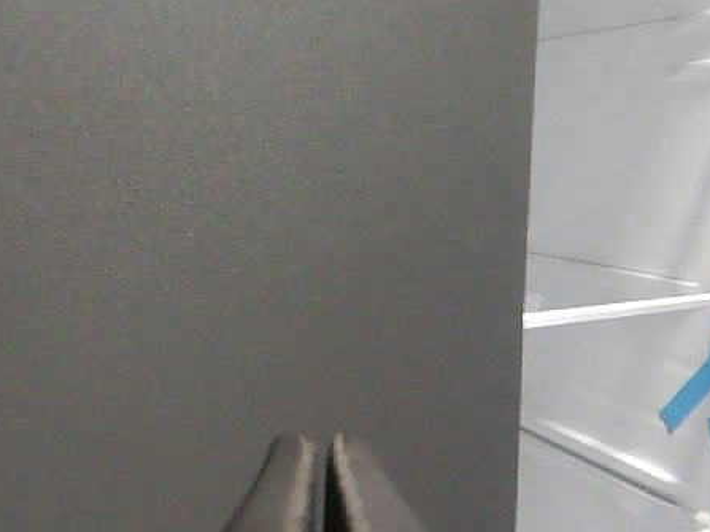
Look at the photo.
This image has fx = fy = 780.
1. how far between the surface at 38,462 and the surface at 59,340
5.0 centimetres
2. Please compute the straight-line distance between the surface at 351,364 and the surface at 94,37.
18.2 centimetres
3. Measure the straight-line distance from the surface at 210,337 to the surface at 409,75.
15.0 centimetres
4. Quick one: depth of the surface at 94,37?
29.9 centimetres
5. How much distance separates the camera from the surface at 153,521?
33.6 centimetres
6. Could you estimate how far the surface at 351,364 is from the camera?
37.1 centimetres
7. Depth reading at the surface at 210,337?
33.5 centimetres
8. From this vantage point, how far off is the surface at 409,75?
36.4 centimetres
